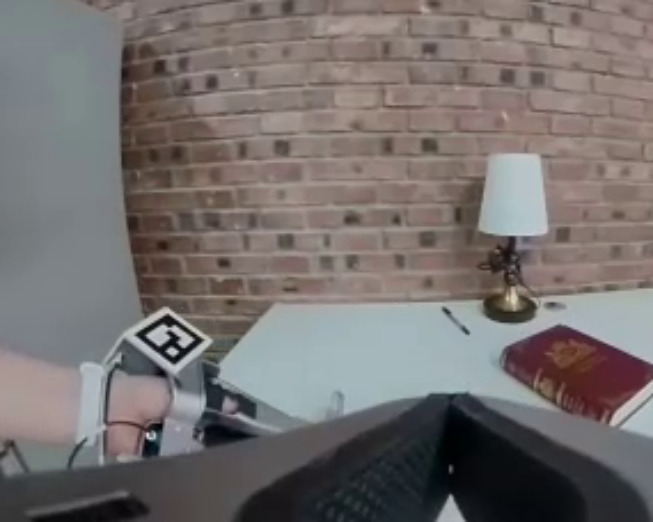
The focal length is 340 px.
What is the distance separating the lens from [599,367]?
1.340 feet

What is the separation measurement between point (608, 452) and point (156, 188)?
3.520 ft

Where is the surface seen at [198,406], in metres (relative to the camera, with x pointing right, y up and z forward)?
(-0.117, -0.126, 0.309)

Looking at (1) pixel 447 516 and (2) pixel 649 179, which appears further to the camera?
(2) pixel 649 179

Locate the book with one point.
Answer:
[580, 372]

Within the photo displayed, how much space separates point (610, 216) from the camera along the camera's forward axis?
0.702 m

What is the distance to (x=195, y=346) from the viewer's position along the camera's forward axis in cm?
35.1

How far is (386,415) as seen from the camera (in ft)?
0.323

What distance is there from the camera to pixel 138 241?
1.017 m

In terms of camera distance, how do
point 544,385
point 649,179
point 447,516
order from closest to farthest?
point 447,516 < point 544,385 < point 649,179

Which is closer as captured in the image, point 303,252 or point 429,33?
point 429,33

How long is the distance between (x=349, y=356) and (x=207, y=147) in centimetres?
62.6

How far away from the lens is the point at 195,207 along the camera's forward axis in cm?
94.7

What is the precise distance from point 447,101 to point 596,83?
410mm

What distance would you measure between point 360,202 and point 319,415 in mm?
505

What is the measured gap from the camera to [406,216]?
83.0 centimetres

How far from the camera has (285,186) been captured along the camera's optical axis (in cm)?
87.7

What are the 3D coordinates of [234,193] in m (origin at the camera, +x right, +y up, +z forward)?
(-0.238, 0.168, 0.912)
